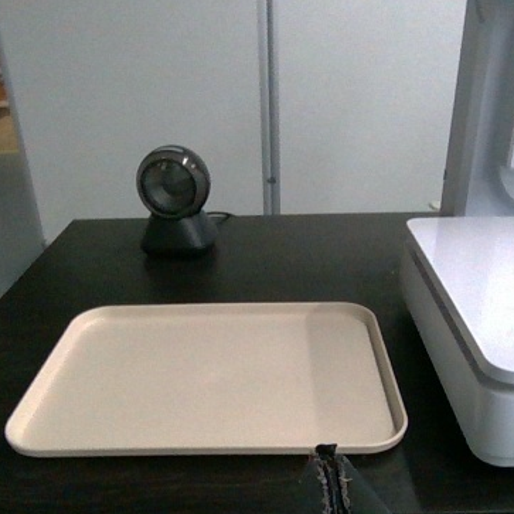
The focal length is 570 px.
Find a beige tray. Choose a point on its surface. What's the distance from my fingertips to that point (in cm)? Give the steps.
Where the fingertips would meet: at (324, 467), depth ~ 10.0 cm
Beige tray: at (159, 378), depth ~ 50.1 cm
Ahead = object depth - fingertip depth = 50.1 - 10.0 = 40.1 cm
Right of the fingertips ~ -11.1 cm
Down from the fingertips ~ 1.3 cm
Straight-line distance = sqrt(ahead**2 + right**2 + down**2) = sqrt(40.1**2 + (-11.1)**2 + 1.3**2) = 41.6 cm
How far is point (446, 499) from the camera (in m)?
0.374
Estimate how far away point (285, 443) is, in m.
0.422
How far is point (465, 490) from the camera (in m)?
0.380
